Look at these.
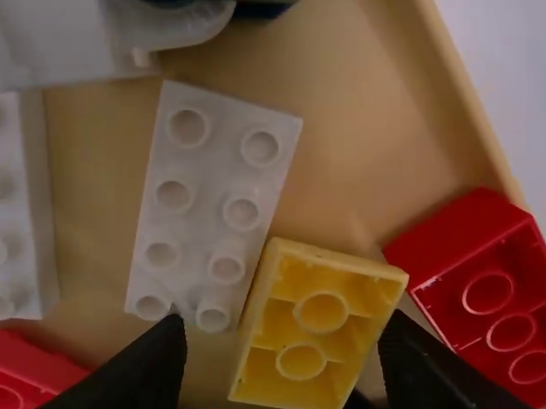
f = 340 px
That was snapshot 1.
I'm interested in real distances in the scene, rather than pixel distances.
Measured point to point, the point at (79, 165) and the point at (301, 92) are 5.9 centimeters apart.
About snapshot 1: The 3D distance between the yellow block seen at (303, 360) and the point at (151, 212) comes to 5.3 centimeters.
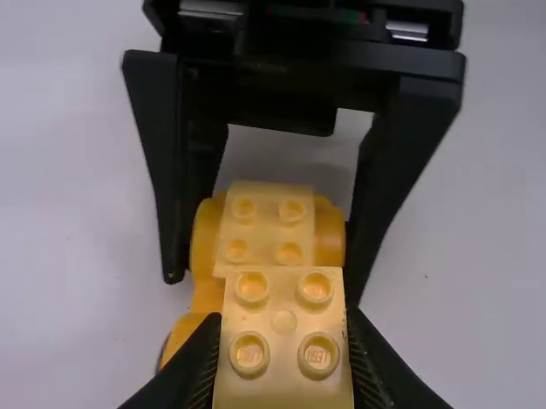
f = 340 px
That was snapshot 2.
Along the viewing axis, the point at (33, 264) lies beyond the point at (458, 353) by 2.0 centimeters.
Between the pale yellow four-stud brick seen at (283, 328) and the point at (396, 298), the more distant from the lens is the point at (396, 298).
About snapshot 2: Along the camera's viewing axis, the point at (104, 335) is 13.3 centimeters out.
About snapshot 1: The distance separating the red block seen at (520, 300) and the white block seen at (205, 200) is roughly 8.3 centimeters.
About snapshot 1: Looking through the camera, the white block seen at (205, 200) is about 8.1 centimeters away.
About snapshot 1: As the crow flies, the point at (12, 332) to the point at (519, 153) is 15.7 centimeters.
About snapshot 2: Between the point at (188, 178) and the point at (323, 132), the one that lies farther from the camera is the point at (323, 132).
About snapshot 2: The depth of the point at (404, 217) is 16.5 centimeters.
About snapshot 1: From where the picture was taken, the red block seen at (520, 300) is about 8.4 centimeters away.
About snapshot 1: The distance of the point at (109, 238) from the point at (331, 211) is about 6.2 centimeters.
